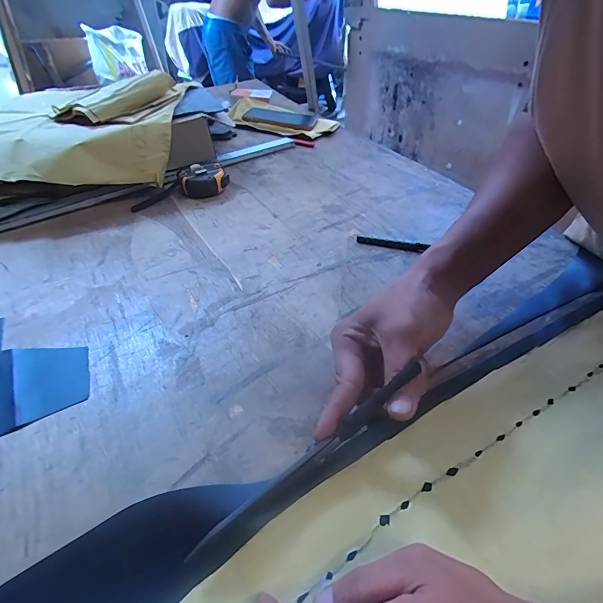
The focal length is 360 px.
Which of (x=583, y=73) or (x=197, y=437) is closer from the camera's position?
(x=583, y=73)

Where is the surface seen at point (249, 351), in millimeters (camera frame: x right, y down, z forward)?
(-52, 50, 360)

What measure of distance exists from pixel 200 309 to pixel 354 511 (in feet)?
0.839

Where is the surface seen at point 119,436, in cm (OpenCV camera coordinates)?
(-14.8, 11.0, 29.5)

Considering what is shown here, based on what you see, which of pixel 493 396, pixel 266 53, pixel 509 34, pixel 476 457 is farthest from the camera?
pixel 266 53

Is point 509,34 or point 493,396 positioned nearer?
point 493,396

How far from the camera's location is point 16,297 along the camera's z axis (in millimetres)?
425

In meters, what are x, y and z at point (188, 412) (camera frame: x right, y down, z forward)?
(-0.096, 0.095, 0.311)

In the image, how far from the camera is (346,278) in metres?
0.447

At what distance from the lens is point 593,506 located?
0.836ft

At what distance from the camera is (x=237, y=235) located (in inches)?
20.32

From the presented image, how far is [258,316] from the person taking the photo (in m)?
0.397

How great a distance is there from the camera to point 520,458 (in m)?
0.279

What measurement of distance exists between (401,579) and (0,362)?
39.2 centimetres

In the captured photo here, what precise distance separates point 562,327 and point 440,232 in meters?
0.205

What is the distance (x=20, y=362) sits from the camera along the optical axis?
13.89 inches

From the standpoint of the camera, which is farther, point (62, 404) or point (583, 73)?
point (62, 404)

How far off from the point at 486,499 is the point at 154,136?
63.0 centimetres

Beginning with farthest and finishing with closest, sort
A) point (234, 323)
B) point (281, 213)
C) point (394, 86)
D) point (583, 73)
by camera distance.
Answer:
point (394, 86)
point (281, 213)
point (234, 323)
point (583, 73)

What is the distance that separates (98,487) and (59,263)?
330 mm

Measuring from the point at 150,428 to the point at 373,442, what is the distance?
181mm

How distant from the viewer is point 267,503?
9.32 inches

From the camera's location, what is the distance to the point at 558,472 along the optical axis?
0.272m
